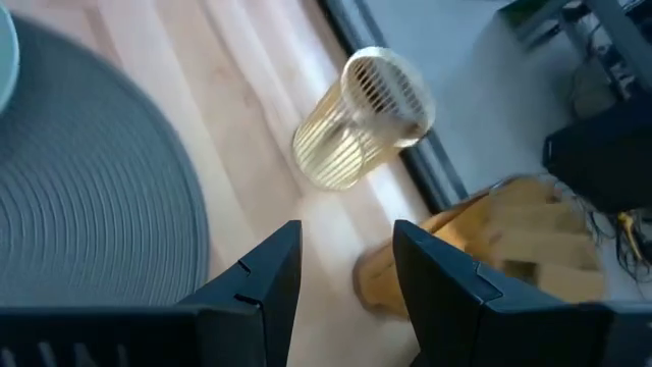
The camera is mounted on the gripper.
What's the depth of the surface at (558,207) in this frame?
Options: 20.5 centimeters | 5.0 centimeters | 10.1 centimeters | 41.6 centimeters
20.5 centimeters

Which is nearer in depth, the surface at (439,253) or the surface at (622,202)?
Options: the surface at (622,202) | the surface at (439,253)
the surface at (439,253)

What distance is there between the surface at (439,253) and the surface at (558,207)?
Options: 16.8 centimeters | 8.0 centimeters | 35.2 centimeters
16.8 centimeters

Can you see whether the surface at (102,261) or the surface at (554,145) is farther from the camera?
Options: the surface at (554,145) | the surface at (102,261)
the surface at (554,145)

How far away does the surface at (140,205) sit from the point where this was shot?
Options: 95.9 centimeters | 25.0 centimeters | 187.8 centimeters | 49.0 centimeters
25.0 centimeters

